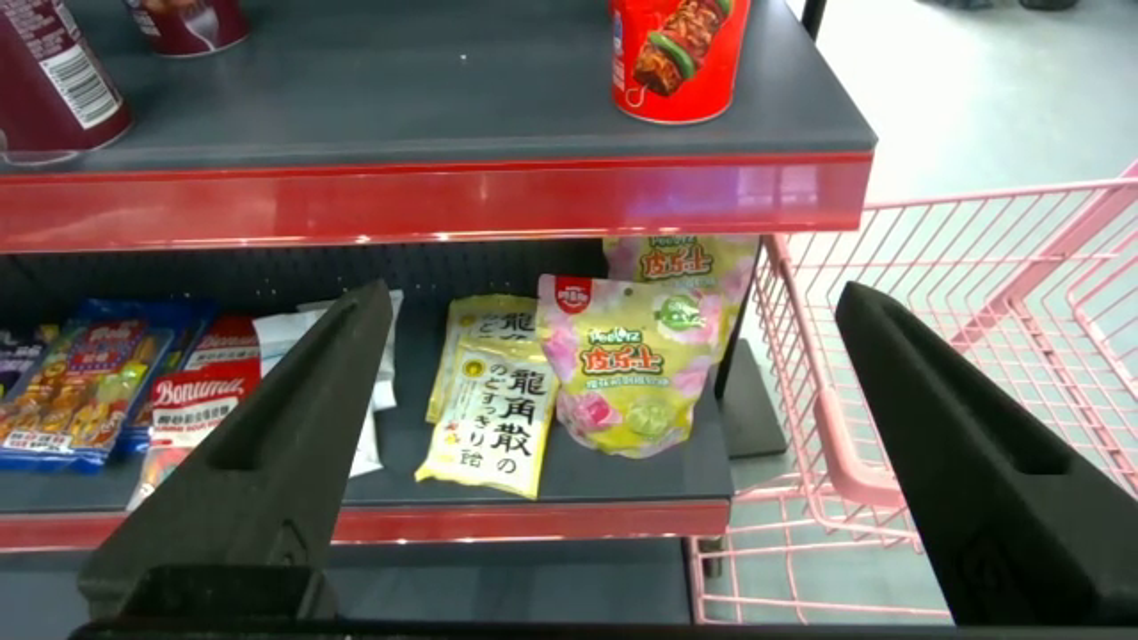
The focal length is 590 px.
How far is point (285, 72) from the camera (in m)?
0.374
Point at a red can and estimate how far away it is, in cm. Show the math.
Position in the image: (678, 36)
Edge pixels: (614, 62), (737, 62)
Size in the image = 737 - 614 = 123 px
Actual size ≈ 6.1 cm
Distance = focal length · actual size / size in the image = 590 · 6.1 / 123 = 29.3 cm
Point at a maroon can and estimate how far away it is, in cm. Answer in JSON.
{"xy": [191, 27], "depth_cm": 37.8}
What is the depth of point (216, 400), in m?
0.650
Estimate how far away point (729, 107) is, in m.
0.315
